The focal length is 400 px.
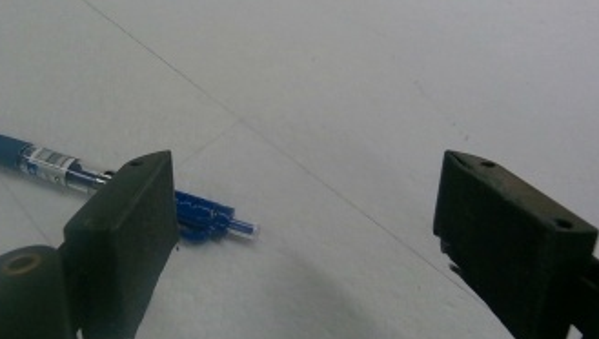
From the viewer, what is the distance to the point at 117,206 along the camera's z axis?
69 millimetres

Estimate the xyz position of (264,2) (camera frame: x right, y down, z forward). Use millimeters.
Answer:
(-22, -105, 244)

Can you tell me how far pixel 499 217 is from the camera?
81 millimetres

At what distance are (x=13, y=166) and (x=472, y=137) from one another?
20.3 centimetres

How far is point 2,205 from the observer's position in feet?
0.470

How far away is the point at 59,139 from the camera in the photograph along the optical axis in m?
0.164

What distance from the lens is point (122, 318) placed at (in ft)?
0.224

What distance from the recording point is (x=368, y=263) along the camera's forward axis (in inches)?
5.99

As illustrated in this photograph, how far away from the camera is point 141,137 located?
171mm

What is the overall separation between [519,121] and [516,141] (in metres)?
0.016

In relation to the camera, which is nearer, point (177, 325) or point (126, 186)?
point (126, 186)

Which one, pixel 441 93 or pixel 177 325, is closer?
pixel 177 325

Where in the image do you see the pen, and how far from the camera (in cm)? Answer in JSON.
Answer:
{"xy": [2, 154], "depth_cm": 14.4}

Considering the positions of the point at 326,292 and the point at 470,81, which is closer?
the point at 326,292

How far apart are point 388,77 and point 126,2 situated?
0.526 ft

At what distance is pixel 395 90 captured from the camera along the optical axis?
0.212 meters

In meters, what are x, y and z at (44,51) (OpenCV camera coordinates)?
(-0.133, -0.061, 0.194)

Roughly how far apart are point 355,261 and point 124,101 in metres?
0.127
